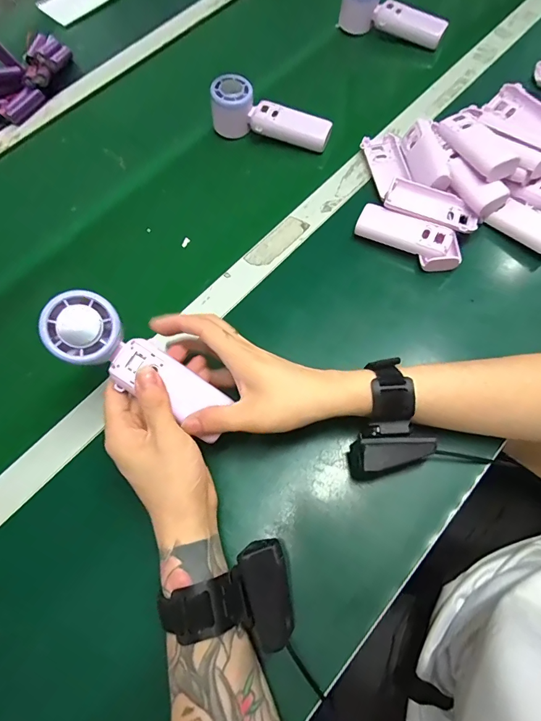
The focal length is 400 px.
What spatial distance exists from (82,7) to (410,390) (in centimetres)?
90.3

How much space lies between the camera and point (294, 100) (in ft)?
3.74

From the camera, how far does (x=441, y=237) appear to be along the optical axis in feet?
1.47

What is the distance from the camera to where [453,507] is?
1.192 feet

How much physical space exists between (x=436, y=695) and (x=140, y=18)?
1.14 m

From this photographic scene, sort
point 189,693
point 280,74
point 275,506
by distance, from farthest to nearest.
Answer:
1. point 280,74
2. point 275,506
3. point 189,693

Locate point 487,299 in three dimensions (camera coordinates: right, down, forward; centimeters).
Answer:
(24.1, -6.8, 45.0)

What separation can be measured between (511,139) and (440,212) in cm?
10.8

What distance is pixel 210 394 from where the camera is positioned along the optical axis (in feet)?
1.14

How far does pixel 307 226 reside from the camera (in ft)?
1.62

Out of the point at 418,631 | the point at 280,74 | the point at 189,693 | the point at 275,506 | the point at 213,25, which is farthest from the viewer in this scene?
the point at 280,74

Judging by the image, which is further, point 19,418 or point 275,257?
point 19,418

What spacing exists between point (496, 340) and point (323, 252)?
217mm

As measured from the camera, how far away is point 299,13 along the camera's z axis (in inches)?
37.30

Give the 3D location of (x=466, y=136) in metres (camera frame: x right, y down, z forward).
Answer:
(0.226, -0.259, 0.467)

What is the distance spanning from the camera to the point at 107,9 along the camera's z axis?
0.76 meters

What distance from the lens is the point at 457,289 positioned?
44.9 centimetres

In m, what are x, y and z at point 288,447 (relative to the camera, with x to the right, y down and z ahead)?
(0.017, 0.086, 0.399)

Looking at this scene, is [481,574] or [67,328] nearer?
[67,328]

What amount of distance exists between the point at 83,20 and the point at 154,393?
0.82 m

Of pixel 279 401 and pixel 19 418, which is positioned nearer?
pixel 279 401

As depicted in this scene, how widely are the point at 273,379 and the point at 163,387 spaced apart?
8.9cm

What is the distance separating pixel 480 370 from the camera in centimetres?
34.1
